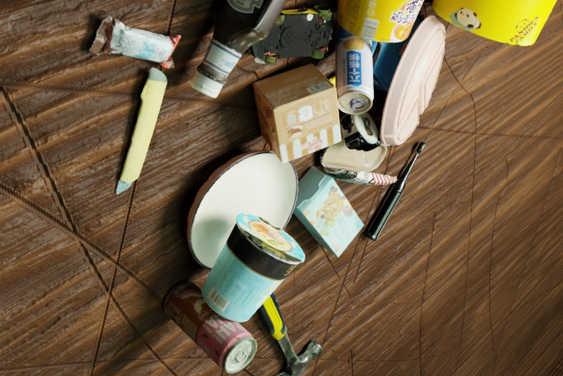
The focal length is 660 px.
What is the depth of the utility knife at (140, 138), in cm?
78.8
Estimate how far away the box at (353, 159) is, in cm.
111.1
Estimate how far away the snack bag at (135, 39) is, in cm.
73.2
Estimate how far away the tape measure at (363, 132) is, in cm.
106.8
